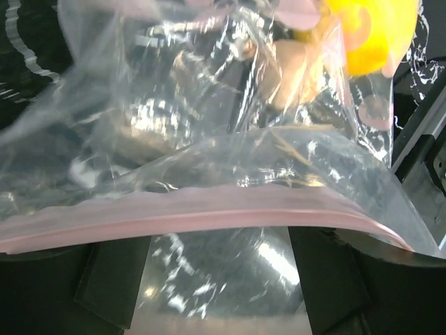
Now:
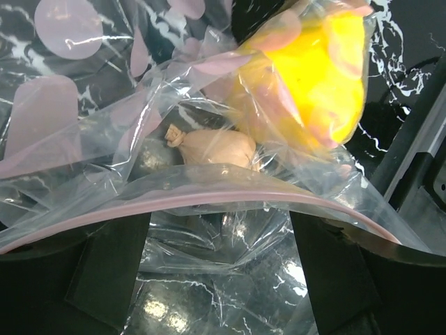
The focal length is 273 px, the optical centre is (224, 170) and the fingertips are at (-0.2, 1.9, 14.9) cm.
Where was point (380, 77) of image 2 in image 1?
[407, 64]
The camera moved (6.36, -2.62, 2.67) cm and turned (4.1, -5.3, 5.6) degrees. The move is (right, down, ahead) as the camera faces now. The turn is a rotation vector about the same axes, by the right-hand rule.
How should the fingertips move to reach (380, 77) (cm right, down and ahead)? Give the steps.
Same point in image 1: (407, 64)
Lens distortion: small
Without the rotation = (407, 64) rotated by (-4.1, 5.3, -5.6) degrees = (429, 61)
Disparity in x = 429 - 380 = 49 px
Pixels from centre = 429 - 224 = 205 px
Depth = (focal length * move right - pixels from centre * move ahead) / disparity = (273 * 6.36 - 205 * 2.67) / 49 = (1736.28 - 547.35) / 49 = 1188.93 / 49 = 24.3 cm
Right of the camera ≈ 14.2 cm
Down from the camera ≈ -8.3 cm
From the fingertips = (right, down, depth) - fingertips = (14.2, -8.3, 24.3) - (-0.2, 1.9, 14.9) = (14.4, -10.2, 9.4) cm
Would closing now pinch that exact spot? no
